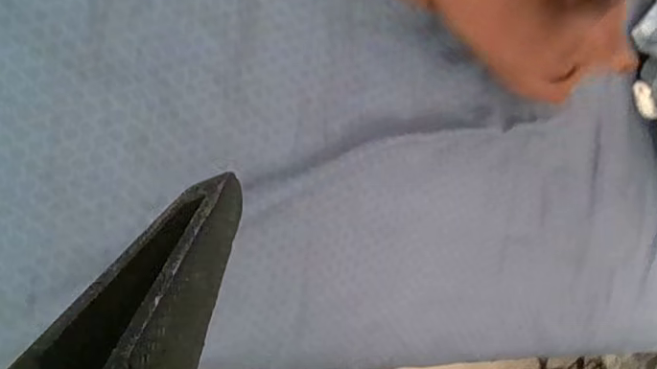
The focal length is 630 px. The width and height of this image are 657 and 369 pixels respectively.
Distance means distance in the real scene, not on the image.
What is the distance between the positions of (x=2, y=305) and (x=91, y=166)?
69 millimetres

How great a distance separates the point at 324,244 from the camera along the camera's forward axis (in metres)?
0.368

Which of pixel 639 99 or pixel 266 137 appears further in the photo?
pixel 639 99

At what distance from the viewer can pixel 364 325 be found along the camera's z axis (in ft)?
1.316

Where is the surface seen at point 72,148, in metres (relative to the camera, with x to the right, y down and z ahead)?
(-0.109, -0.015, 0.293)

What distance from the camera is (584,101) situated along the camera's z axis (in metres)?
0.487

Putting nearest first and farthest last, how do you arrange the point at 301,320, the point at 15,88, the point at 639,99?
the point at 15,88
the point at 301,320
the point at 639,99

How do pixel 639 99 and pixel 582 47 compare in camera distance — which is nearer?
pixel 582 47

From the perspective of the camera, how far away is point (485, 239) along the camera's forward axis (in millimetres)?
440

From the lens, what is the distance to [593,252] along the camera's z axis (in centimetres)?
51.4

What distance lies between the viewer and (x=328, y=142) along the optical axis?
0.360m

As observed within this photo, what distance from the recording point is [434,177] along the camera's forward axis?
0.405 metres

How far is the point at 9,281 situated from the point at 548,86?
1.079ft

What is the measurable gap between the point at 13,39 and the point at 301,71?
133 millimetres

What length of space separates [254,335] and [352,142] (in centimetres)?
12.5

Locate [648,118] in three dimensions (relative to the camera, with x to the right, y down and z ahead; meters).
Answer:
(0.295, -0.062, 0.538)

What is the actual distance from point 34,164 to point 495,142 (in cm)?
28.3

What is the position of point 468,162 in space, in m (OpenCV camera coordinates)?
(0.097, -0.015, 0.419)

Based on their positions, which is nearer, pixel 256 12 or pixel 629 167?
pixel 256 12

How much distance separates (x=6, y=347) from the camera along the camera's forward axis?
0.291 m

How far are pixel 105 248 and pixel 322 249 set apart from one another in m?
0.118

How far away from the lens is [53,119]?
0.288 metres

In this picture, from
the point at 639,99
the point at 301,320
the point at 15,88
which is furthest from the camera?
the point at 639,99
